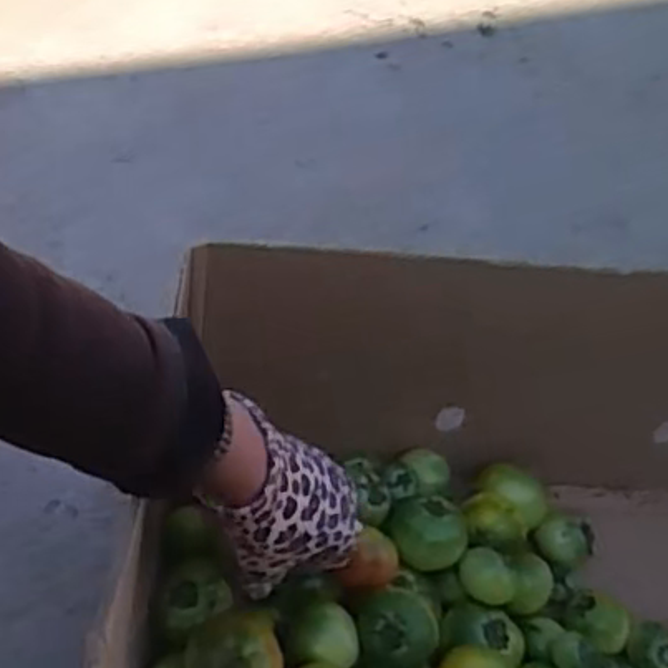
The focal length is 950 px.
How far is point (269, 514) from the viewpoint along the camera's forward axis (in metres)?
0.452

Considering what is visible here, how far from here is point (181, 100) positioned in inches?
38.31

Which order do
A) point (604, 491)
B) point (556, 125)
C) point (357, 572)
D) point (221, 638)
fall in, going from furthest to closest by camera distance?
point (556, 125), point (604, 491), point (357, 572), point (221, 638)

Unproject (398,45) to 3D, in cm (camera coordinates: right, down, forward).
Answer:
(7.2, -33.0, 109.1)

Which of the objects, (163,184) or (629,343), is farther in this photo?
(163,184)

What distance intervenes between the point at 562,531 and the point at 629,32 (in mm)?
674

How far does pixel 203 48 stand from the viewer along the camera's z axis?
42.37 inches

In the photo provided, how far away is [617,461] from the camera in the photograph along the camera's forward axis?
0.713m

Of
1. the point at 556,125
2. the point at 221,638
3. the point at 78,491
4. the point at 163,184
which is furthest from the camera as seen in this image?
the point at 556,125

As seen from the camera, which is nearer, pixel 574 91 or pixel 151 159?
pixel 151 159

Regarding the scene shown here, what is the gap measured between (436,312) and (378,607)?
0.560 ft

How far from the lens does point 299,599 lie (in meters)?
0.587

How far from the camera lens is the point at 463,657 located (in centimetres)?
56.1

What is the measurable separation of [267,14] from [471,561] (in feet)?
2.445

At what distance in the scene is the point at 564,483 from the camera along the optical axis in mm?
727

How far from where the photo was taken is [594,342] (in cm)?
61.5

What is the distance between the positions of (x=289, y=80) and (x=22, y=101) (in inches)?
11.35

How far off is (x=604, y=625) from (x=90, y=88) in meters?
0.685

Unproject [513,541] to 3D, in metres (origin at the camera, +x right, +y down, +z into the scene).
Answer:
(0.105, 0.125, 0.627)

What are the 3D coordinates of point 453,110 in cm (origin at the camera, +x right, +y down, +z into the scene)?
(12.2, -23.7, 102.1)

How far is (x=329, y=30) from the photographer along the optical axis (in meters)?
1.110

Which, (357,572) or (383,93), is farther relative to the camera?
(383,93)

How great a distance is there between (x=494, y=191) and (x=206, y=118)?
11.67 inches
